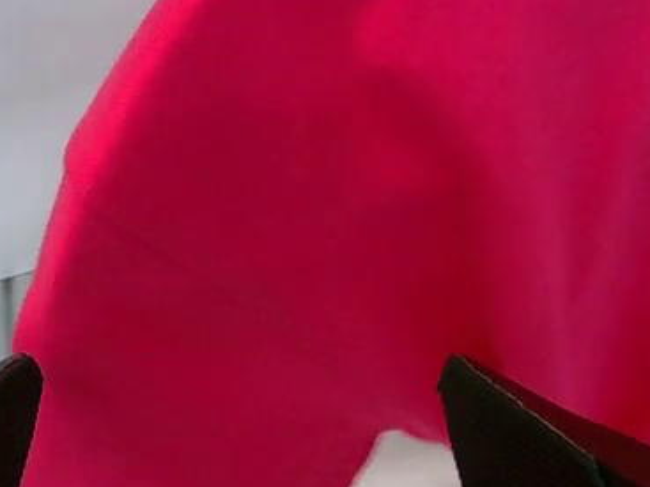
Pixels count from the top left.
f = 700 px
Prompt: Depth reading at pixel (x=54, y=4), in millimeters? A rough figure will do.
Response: 489

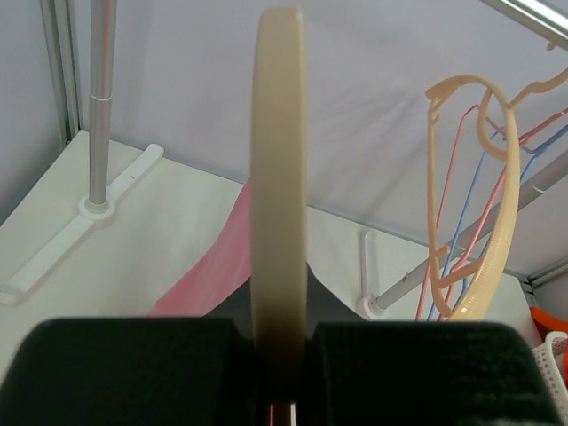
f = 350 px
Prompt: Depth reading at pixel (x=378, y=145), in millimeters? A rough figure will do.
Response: 660

